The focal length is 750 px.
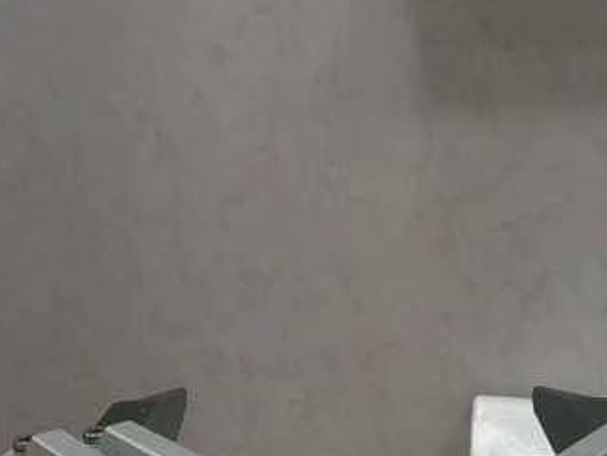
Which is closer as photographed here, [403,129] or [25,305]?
[403,129]

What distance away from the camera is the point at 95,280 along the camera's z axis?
0.69 m

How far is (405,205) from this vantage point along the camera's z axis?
610 mm

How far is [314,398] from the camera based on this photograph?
2.180 ft

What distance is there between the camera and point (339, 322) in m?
0.65

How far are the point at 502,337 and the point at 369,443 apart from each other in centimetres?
15.4

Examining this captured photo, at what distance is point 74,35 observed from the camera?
0.65m

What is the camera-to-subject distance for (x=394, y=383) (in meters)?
0.64

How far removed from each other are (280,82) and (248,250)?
0.15 meters

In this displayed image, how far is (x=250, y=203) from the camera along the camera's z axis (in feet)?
2.12

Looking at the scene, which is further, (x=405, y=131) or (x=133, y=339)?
(x=133, y=339)

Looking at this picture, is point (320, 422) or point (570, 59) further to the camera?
point (320, 422)

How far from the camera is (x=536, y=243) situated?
58.8 cm

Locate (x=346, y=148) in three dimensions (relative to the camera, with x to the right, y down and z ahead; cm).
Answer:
(3.7, -6.6, 61.4)

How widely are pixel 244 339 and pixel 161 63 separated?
252 millimetres

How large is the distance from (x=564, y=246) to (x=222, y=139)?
0.30 m

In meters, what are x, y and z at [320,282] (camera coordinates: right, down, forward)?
(0.015, 0.047, 0.643)

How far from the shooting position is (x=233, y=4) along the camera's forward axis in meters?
0.61

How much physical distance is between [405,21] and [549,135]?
0.468ft

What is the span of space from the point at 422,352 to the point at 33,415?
0.37 m

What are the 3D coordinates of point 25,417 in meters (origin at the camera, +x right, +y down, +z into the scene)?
(-0.273, 0.186, 0.736)
